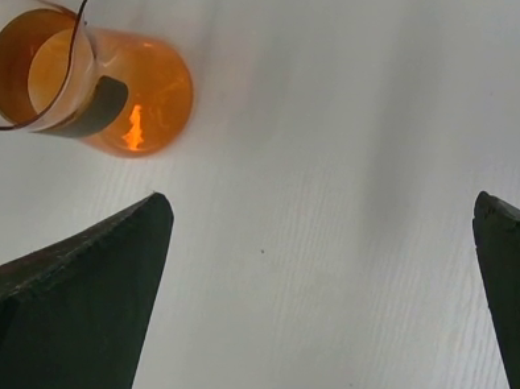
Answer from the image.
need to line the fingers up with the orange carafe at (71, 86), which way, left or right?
Left.
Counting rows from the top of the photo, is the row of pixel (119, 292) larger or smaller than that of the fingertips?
Larger.
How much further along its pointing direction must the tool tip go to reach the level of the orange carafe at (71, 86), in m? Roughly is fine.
0.10 m.
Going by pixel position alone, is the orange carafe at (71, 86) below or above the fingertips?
Above.
